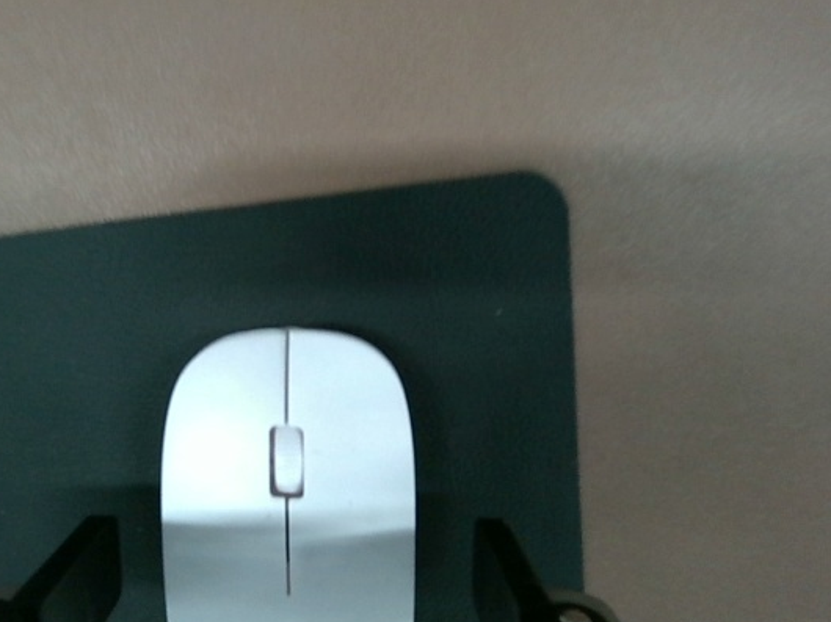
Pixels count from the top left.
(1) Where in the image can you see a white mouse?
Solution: (289,472)
